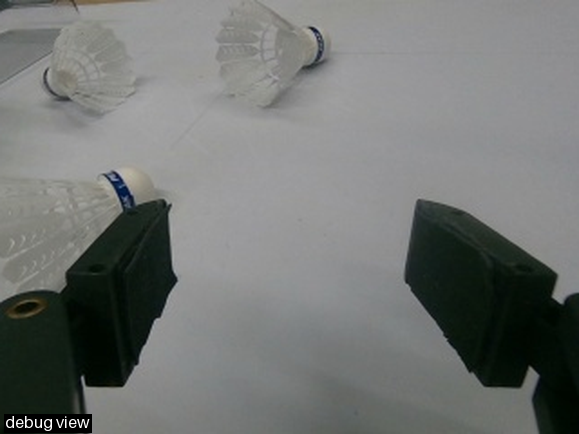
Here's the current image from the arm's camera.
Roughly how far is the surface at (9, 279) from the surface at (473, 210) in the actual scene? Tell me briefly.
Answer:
Roughly 18.6 cm in a straight line.
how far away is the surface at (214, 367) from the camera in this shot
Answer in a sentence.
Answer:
I'd say 13.5 cm.
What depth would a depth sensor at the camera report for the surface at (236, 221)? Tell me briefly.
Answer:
About 18.5 cm from the camera.
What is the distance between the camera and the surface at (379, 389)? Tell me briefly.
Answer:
12.5 cm from the camera.
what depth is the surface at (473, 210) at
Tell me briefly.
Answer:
Depth: 17.4 cm.
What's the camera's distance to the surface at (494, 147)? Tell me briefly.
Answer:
Roughly 20.2 cm from the viewpoint.
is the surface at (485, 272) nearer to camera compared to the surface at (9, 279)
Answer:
yes
